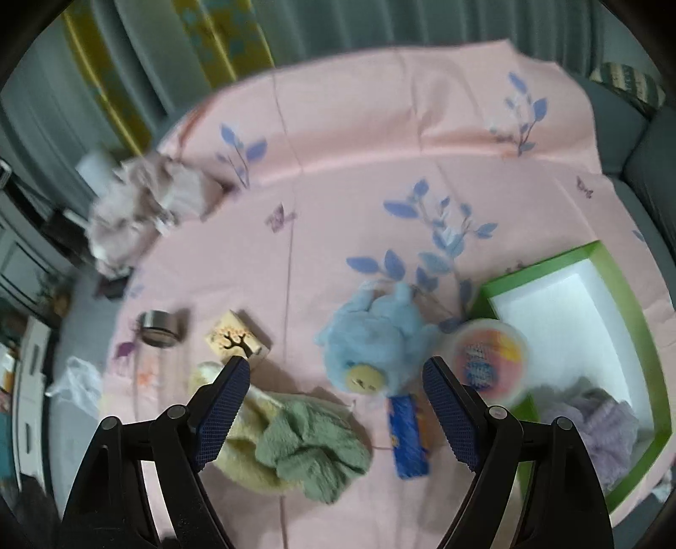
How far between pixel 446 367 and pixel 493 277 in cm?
22.9

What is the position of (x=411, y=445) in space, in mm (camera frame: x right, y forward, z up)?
(58, 168, -120)

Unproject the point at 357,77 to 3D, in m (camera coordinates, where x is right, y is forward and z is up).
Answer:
(0.039, 0.356, 0.383)

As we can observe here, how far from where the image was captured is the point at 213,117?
1.334 feet

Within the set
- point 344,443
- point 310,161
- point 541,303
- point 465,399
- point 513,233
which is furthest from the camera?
point 310,161

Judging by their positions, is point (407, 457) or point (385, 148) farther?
point (385, 148)

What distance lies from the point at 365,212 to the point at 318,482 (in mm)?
343

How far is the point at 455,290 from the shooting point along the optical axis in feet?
0.91

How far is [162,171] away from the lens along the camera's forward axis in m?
0.40

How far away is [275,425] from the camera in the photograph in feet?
0.65

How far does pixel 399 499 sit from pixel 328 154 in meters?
0.54

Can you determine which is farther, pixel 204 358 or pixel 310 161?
pixel 310 161

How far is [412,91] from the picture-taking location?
1.171 ft

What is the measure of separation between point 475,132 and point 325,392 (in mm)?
501

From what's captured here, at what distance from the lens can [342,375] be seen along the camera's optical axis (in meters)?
0.19

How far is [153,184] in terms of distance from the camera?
15.54 inches

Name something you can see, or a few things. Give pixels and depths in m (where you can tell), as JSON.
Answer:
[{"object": "blue plush bear", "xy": [372, 342], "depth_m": 0.190}, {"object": "green box", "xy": [625, 292]}]

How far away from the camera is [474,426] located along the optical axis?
0.06 m
